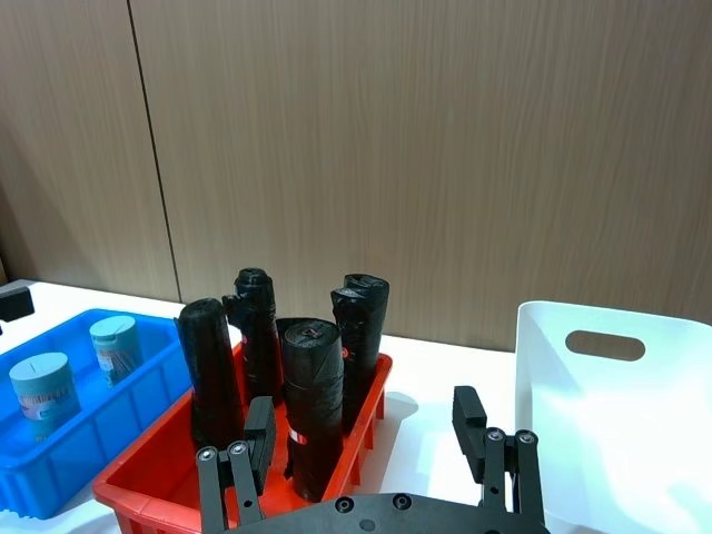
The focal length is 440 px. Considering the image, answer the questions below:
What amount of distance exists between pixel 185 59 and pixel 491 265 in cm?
50.6

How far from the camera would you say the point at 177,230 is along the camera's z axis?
28.04 inches

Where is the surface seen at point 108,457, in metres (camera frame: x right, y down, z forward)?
(-0.238, 0.184, 0.420)

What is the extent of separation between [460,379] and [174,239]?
0.500 m

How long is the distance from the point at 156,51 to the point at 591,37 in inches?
21.83

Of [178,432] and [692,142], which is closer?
[178,432]

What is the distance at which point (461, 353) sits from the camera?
0.610 metres

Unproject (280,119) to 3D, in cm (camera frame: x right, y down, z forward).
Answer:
(-10.0, -20.1, 59.3)

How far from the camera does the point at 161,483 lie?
0.378 meters

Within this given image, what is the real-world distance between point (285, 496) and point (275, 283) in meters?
0.356

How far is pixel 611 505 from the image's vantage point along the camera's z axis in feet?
1.264

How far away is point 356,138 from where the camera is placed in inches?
22.45

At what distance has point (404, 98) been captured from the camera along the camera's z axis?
0.535 meters

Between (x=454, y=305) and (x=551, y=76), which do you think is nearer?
(x=551, y=76)

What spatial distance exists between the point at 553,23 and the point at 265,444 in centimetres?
50.9

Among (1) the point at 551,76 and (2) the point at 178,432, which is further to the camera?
(1) the point at 551,76

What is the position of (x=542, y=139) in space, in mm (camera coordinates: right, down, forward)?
(217, -148, 504)

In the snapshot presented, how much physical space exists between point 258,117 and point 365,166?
165mm

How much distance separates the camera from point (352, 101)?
1.821ft

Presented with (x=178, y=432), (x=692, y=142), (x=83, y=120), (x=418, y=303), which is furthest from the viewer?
(x=83, y=120)

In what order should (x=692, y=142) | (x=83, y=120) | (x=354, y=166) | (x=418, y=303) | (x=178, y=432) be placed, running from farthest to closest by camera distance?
(x=83, y=120)
(x=418, y=303)
(x=354, y=166)
(x=692, y=142)
(x=178, y=432)

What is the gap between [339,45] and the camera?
53.6cm

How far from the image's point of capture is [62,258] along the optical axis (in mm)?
815
